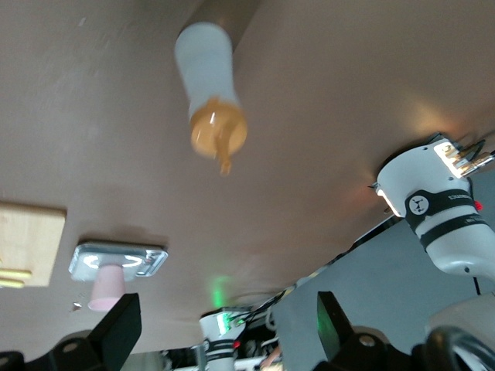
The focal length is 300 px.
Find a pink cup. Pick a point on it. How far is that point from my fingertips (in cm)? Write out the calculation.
Where the fingertips would meet: pixel (229, 295), depth ≈ 16.4 cm
Pink cup: pixel (109, 289), depth ≈ 64.9 cm
Forward = object depth − fingertip depth = 64.9 − 16.4 = 48.5 cm
Right of the fingertips ≈ -29.5 cm
Down from the fingertips ≈ 16.5 cm
Total distance = √(forward² + right² + down²) = √(48.5² + (-29.5)² + 16.5²) = 59.1 cm
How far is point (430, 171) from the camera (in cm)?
58.5
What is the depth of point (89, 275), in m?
0.719
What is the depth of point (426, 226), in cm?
55.6
